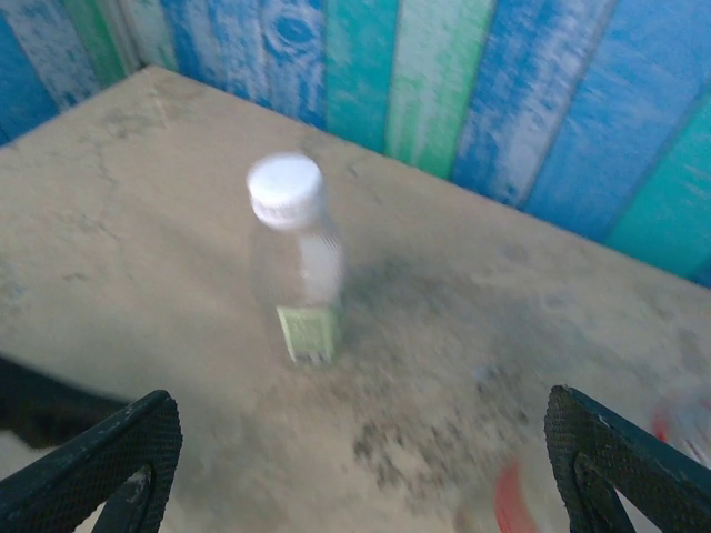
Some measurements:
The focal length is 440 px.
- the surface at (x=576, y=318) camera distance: 0.416 m
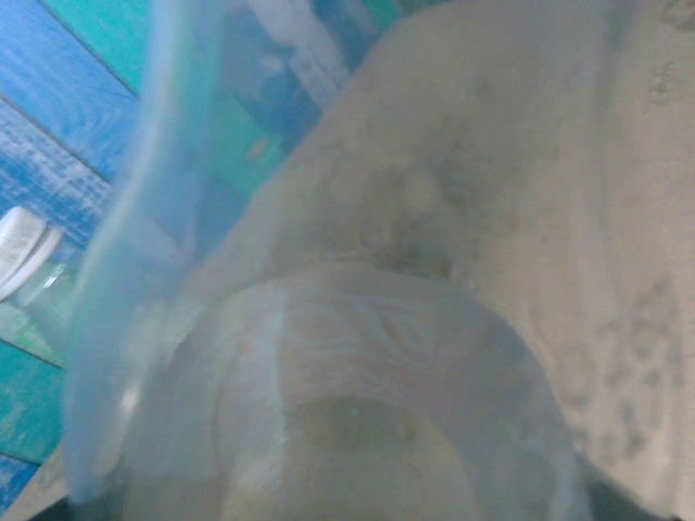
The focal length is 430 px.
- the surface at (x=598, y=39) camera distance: 0.365 m
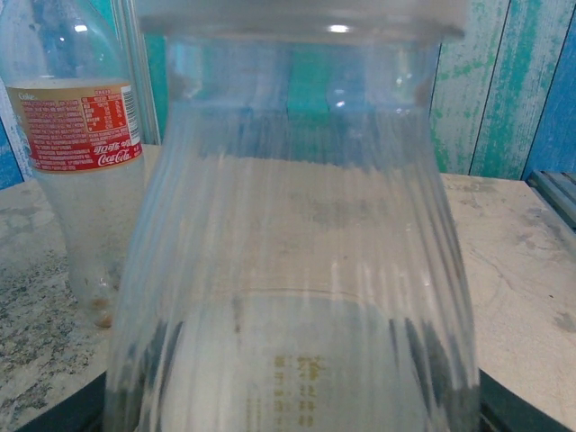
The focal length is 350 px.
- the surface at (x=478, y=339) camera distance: 0.243 m
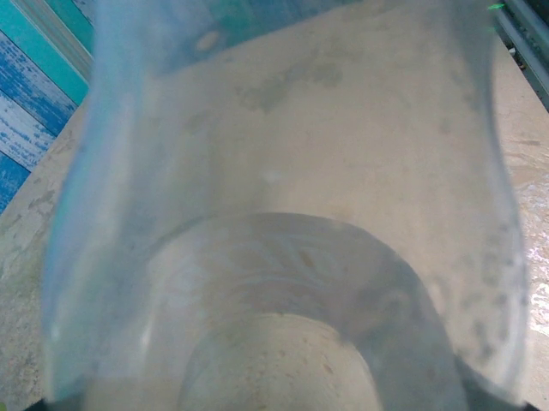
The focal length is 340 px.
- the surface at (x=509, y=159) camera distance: 0.248 m
